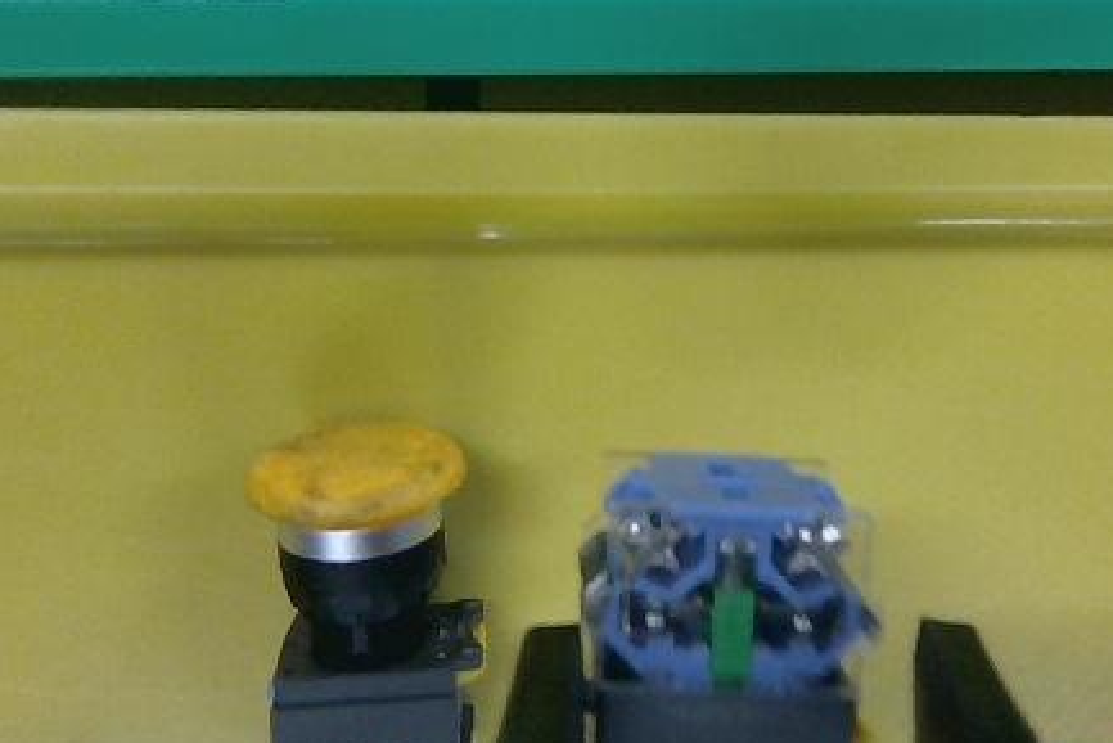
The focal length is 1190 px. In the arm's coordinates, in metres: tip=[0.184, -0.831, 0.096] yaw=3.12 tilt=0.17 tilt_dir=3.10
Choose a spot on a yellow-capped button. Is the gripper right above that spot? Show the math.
Yellow-capped button: pixel (356, 476)
Going straight down, the gripper lands at: (751, 703)
Error right in the image ≈ -0.055 m
Error up in the image ≈ 0.019 m
Image right, in the arm's axes = (cos(yaw), sin(yaw)) = (cos(3.12), sin(3.12)) = (-1.000, 0.022)
Image up, in the arm's axes = (-sin(yaw), cos(yaw)) = (-0.022, -1.000)
Move = error right · image right + error up · image up = -0.055 · (-1.000, 0.022) + 0.019 · (-0.022, -1.000) = (0.055, -0.020) m
Target = tip + move = (0.184, -0.831) + (0.055, -0.020) = (0.239, -0.851) m
Distance to move = √(0.055² + (-0.020)²) = 0.059 m
Lined up (within 0.02 m)? 0.059 ≥ 0.02, so no
